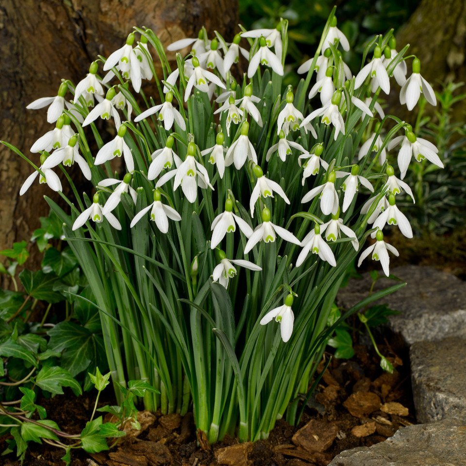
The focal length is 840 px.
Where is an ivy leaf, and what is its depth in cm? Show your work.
Pixel: (57, 380)
Edges: (37, 375), (80, 387)
Apparent size = √((80 − 37)² + (387 − 375)²) = 45 px
Actual size ≈ 2.6 cm
Distance = focal length × actual size ÷ apparent size = 840 × 2.6 ÷ 45 = 48.5 cm
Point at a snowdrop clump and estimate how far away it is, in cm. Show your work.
Pixel: (226, 184)
Edges: (154, 408), (285, 21)
Apparent size = √((285 − 154)² + (408 − 21)²) = 409 px
Actual size ≈ 22.1 cm
Distance = focal length × actual size ÷ apparent size = 840 × 22.1 ÷ 409 = 45.4 cm
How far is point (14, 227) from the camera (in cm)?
62.1
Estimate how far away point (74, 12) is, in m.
0.629
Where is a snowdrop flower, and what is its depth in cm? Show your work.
Pixel: (188, 175)
Edges: (188, 200), (191, 142)
Apparent size = √((191 − 188)² + (200 − 142)²) = 58 px
Actual size ≈ 2.8 cm
Distance = focal length × actual size ÷ apparent size = 840 × 2.8 ÷ 58 = 40.6 cm
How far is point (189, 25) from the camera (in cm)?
62.8
